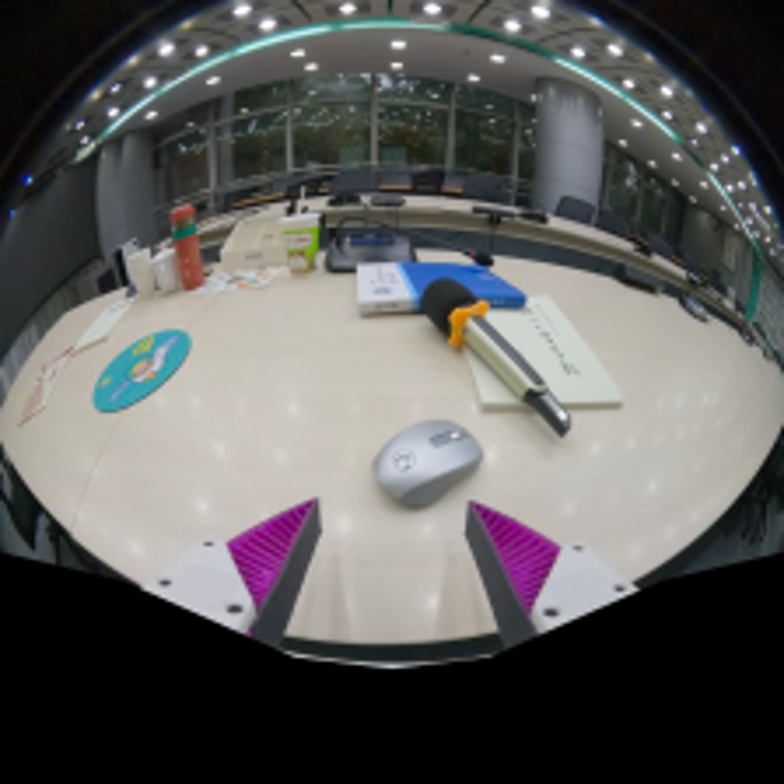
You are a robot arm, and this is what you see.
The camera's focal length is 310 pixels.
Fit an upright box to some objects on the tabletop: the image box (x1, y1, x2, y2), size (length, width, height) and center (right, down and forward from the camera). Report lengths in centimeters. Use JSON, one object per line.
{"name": "silver computer mouse", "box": [374, 420, 483, 508], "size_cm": [8.8, 5.8, 3.3], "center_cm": [3.1, 6.1, 25.1]}

